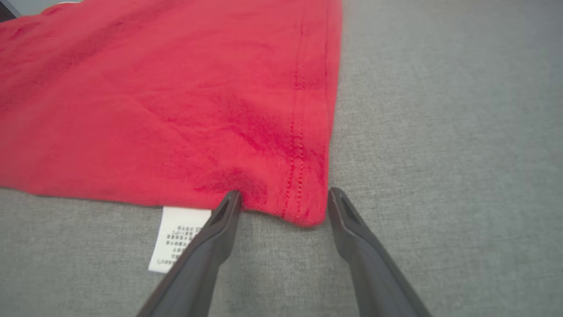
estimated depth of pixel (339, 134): 110 millimetres
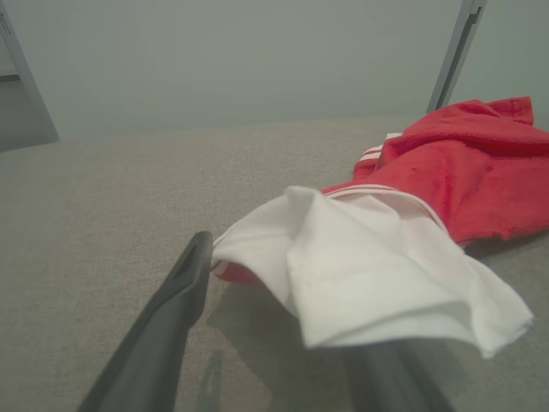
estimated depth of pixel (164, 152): 326 millimetres
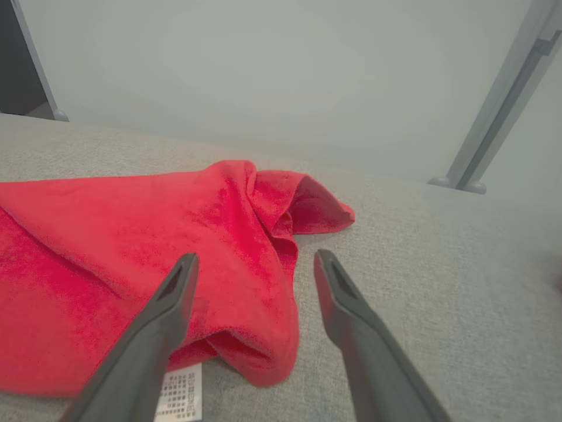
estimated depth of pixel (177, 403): 126 millimetres
